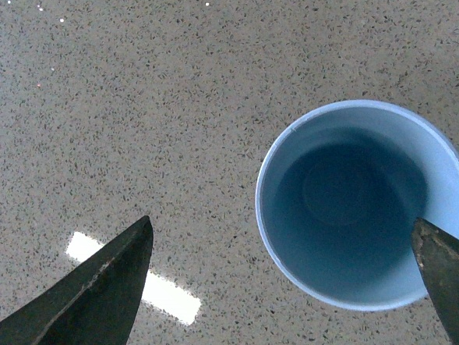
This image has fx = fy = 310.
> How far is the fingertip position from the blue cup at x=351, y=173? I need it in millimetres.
126 millimetres
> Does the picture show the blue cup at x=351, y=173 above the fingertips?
yes
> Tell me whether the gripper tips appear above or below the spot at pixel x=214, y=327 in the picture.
above
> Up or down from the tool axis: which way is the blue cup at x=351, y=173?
down
